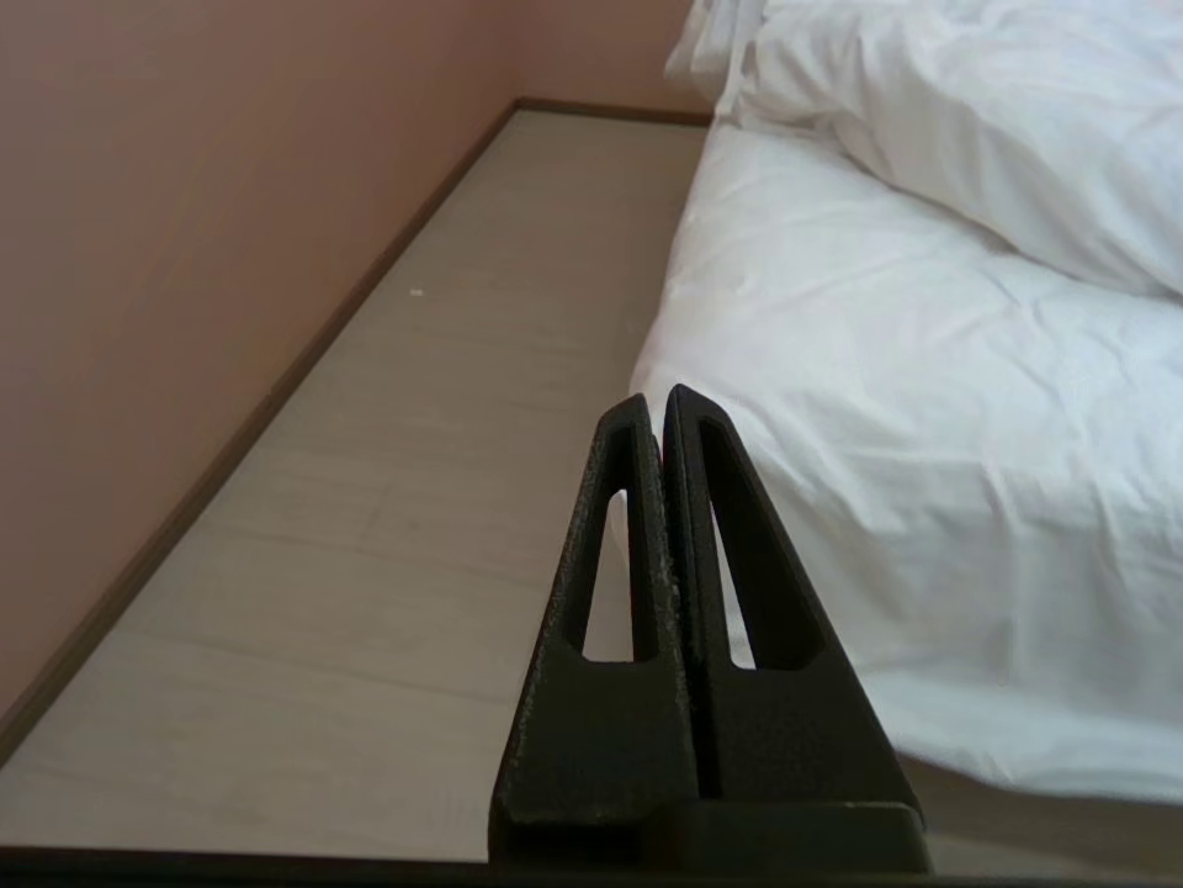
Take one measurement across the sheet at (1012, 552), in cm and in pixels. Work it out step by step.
Physical span: about 40.9 cm
Endpoints: (929, 760), (1117, 293)
Apparent span = sqrt((1117 - 929)^2 + (760 - 293)^2) = 503 px
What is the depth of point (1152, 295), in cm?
64.9
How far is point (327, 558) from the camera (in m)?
1.117
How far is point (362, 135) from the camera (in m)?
1.519
